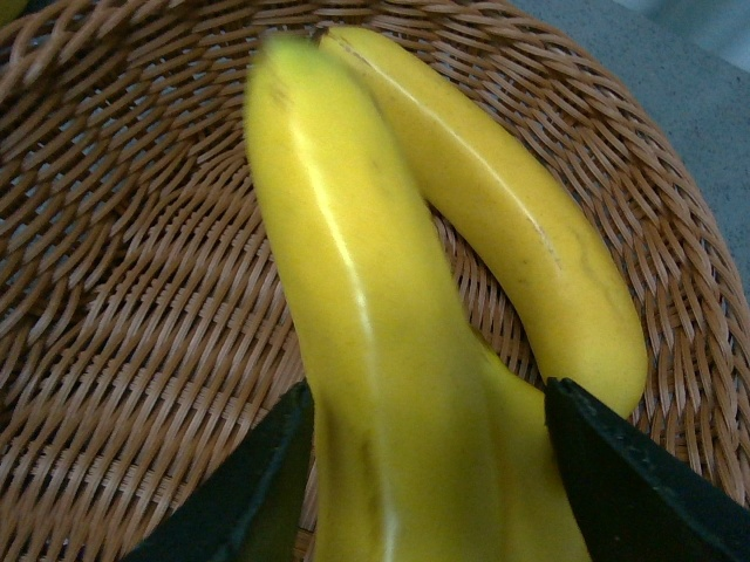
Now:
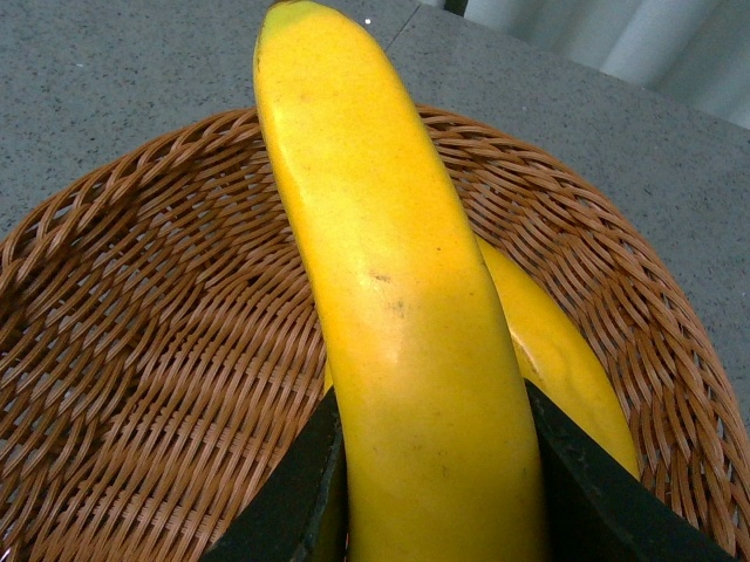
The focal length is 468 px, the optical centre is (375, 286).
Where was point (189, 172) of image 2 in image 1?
[186, 20]
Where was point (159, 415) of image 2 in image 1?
[150, 286]
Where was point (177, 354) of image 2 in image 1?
[168, 227]
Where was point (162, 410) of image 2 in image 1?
[153, 281]
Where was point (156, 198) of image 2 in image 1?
[149, 43]
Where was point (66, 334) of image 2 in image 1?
[46, 184]
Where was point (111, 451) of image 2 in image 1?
[98, 320]
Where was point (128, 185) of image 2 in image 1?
[118, 19]
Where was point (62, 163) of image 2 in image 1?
hidden
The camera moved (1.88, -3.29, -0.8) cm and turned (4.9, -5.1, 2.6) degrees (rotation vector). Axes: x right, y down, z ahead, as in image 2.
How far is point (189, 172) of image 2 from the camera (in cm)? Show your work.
In image 1: (186, 20)
Lens distortion: small
With the camera's turn undone = (186, 20) rotated by (-4.9, 5.1, -2.6) degrees = (230, 85)
Shift in y = 85 - 172 = -87 px
Pixels from centre = 85 - 286 = -201 px
Depth = (focal length · move down - pixels from centre · move ahead) / shift = (468 · (-3.29) - (-201) · (-0.8)) / (-87) = (-1539.72 - 160.8) / (-87) = -1700.52 / (-87) = 19.5 cm
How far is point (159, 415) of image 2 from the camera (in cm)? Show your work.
In image 1: (150, 286)
Lens distortion: small
With the camera's turn undone = (150, 286) rotated by (-4.9, 5.1, -2.6) degrees = (200, 334)
Shift in y = 334 - 415 = -81 px
Pixels from centre = 334 - 286 = 48 px
Depth = (focal length · move down - pixels from centre · move ahead) / shift = (468 · (-3.29) - 48 · (-0.8)) / (-81) = (-1539.72 - (-38.4)) / (-81) = -1501.32 / (-81) = 18.5 cm
